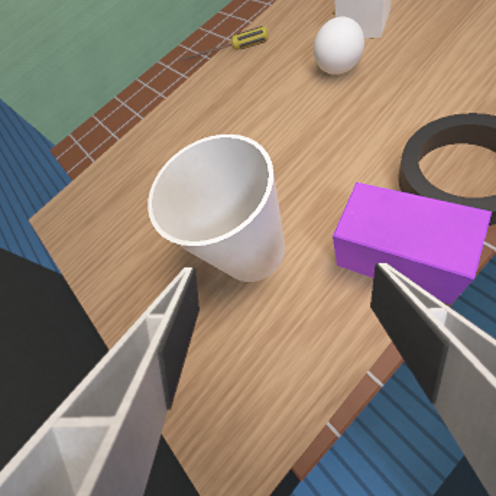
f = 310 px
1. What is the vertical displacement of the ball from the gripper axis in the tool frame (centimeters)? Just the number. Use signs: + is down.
-13.3
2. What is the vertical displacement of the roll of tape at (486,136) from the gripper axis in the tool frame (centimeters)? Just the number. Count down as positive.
-4.4
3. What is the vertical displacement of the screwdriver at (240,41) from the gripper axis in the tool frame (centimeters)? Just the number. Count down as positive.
-16.5
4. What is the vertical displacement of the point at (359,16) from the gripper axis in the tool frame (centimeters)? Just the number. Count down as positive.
-17.5
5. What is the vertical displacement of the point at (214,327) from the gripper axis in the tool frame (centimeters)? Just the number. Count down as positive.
+11.5
